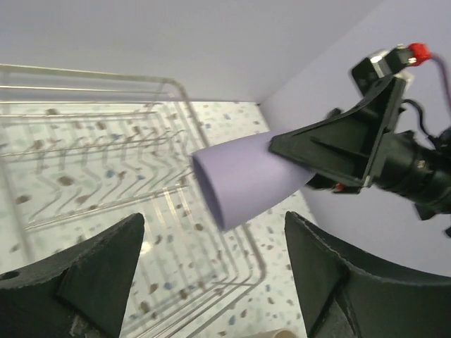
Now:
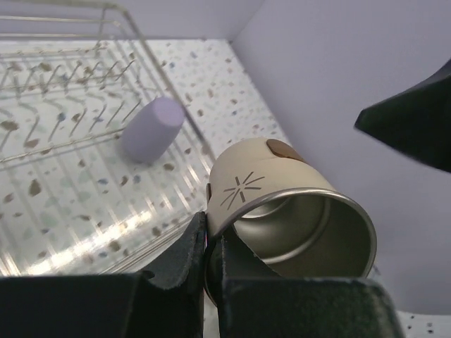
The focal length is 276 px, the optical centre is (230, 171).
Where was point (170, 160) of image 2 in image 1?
[201, 221]
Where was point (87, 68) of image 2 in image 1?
[136, 127]
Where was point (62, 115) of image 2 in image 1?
[110, 172]
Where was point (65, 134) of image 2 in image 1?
[111, 190]
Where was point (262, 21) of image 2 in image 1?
[291, 91]
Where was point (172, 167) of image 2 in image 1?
[201, 228]
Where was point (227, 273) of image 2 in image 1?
on the gripper
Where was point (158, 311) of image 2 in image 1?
on the gripper
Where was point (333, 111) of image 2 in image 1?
hidden
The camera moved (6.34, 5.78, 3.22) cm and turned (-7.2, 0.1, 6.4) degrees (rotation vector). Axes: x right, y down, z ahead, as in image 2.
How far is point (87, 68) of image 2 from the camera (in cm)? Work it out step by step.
Same point in image 1: (136, 127)
Lens distortion: small
Without the rotation = (136, 127) rotated by (7.2, -0.1, -6.4) degrees = (127, 102)
Shift in x = 127 - 87 = 40 px
Pixels from centre = 127 - 230 = -103 px
Depth = (focal length * move right - pixels from centre * move ahead) / shift = (276 * 6.34 - (-103) * 3.22) / 40 = (1749.84 - (-331.66)) / 40 = 2081.5 / 40 = 52.0 cm
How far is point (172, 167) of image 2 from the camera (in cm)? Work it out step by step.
Same point in image 1: (201, 228)
Lens distortion: small
Without the rotation = (201, 228) rotated by (7.2, -0.1, -6.4) degrees = (206, 195)
Shift in x = 206 - 172 = 34 px
Pixels from centre = 206 - 230 = -24 px
Depth = (focal length * move right - pixels from centre * move ahead) / shift = (276 * 6.34 - (-24) * 3.22) / 34 = (1749.84 - (-77.28)) / 34 = 1827.12 / 34 = 53.7 cm
